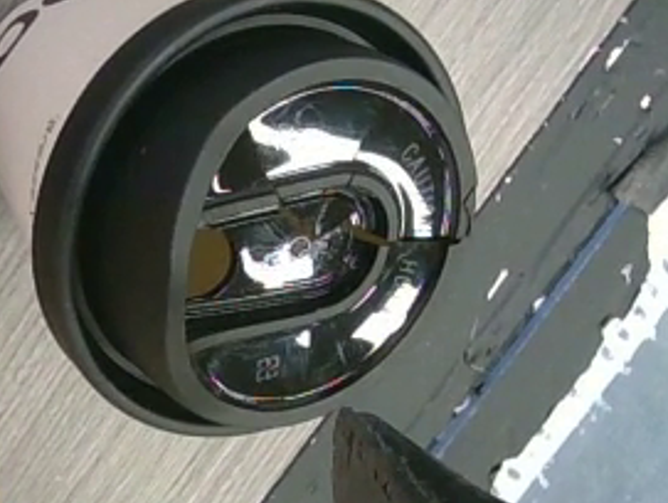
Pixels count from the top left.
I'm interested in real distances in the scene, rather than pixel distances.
What's the distance between the spot at (526,467) and the spot at (590,464)? Roughly is fine. Spell it out. Four centimetres
The spot at (526,467) and the spot at (361,459): which is further from the camera? The spot at (526,467)
Estimate how far the spot at (550,437) lies from the spot at (38,75) in the physical scene. Roughly is fine. Spell it out. Thirty-two centimetres
Which is nearer to us in this shot, the spot at (38,75) or the spot at (590,464)? The spot at (38,75)
Seen from the camera, which is farther off, the spot at (521,18) or the spot at (550,437)? The spot at (550,437)
